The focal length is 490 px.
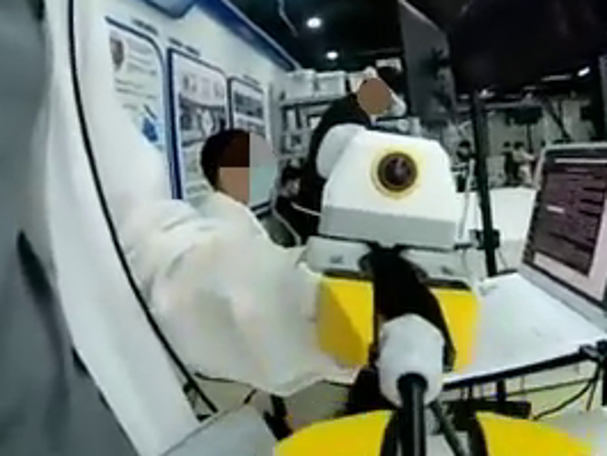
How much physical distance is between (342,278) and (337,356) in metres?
0.03

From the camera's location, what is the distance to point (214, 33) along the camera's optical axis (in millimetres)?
3414

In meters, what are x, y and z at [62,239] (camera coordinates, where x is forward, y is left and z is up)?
(0.288, 0.159, -0.009)

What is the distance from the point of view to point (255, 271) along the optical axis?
34.7 centimetres

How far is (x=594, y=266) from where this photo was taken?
0.56 metres

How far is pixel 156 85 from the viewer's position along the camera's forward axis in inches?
103.06

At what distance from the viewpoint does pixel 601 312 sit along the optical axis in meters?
0.53

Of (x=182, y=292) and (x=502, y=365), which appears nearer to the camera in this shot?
(x=182, y=292)

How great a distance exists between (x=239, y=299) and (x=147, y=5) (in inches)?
106.92

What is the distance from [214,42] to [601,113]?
325.0cm

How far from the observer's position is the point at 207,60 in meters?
3.27

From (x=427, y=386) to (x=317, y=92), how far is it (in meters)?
4.86

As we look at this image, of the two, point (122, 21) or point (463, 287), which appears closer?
point (463, 287)

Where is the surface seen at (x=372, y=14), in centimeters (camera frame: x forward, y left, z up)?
(458.6, -62.0, 218.0)

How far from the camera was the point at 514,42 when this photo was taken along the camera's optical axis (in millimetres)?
664

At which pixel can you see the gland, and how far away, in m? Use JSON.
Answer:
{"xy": [406, 349], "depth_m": 0.137}

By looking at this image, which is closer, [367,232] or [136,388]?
[367,232]

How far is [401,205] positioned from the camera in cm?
26.3
